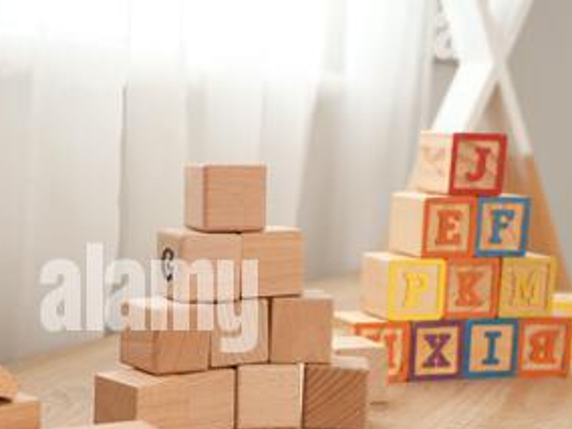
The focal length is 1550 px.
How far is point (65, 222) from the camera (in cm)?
119.5
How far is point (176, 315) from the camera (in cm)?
92.6
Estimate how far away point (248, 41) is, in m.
1.424
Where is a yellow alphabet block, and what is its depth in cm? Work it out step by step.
Pixel: (403, 287)
Endpoints: (363, 278), (444, 295)
Apparent size = sqrt((444 - 363)**2 + (295 - 278)**2) = 83 px
Real size ~ 5.9 cm
Depth = focal length * real size / apparent size = 1550 * 5.9 / 83 = 110.2 cm
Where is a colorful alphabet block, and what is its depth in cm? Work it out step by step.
Pixel: (460, 164)
Endpoints: (417, 164), (504, 162)
Apparent size = sqrt((504 - 417)**2 + (164 - 162)**2) = 87 px
Real size ~ 6.3 cm
Depth = focal length * real size / apparent size = 1550 * 6.3 / 87 = 112.2 cm
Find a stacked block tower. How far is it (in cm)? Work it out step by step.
Pixel: (234, 327)
Endpoints: (192, 166), (260, 427)
Apparent size = sqrt((260 - 192)**2 + (427 - 166)**2) = 270 px
Real size ~ 16.5 cm
Depth = focal length * real size / apparent size = 1550 * 16.5 / 270 = 94.7 cm
